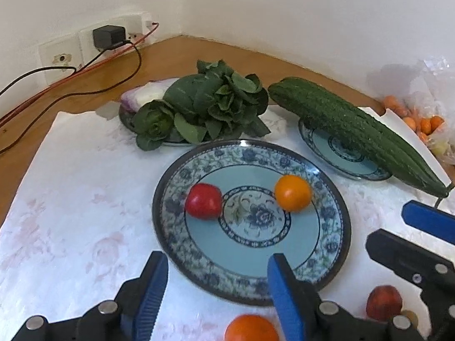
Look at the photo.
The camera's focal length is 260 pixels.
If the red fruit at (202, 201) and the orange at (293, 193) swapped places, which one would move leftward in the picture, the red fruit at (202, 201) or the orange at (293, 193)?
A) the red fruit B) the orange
B) the orange
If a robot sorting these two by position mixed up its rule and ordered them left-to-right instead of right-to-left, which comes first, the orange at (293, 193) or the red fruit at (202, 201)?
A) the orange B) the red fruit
B) the red fruit
